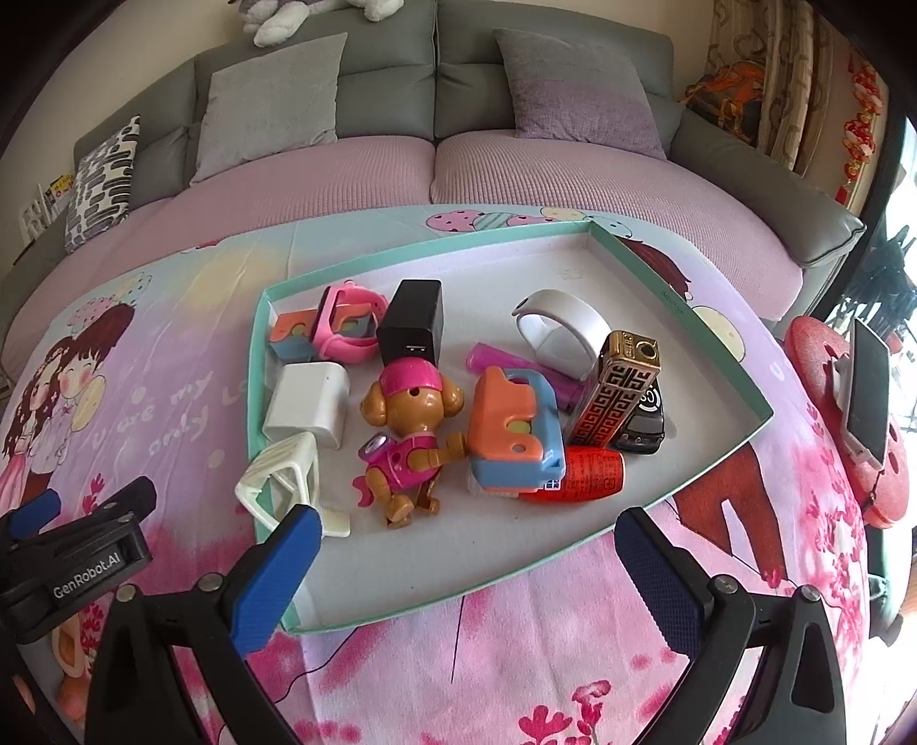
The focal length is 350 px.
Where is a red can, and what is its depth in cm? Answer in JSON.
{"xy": [590, 476], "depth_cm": 15.5}
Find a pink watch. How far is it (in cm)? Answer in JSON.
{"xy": [344, 321], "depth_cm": 21.3}
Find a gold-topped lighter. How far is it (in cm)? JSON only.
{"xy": [616, 390], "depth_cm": 13.0}
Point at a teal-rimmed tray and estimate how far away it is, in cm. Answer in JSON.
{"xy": [711, 367], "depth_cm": 20.7}
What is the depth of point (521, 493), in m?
0.158
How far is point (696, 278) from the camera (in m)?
0.280
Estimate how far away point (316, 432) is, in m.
0.167
